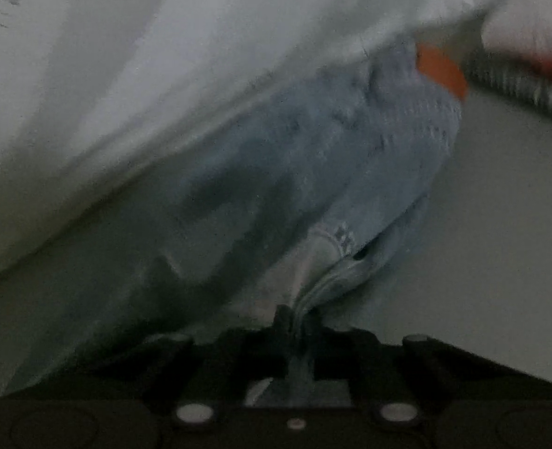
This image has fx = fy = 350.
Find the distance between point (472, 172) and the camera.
Roughly 12.0 inches from the viewpoint.

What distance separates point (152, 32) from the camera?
About 11.7 inches from the camera.

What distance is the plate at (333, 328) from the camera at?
This photo doesn't show any plate.

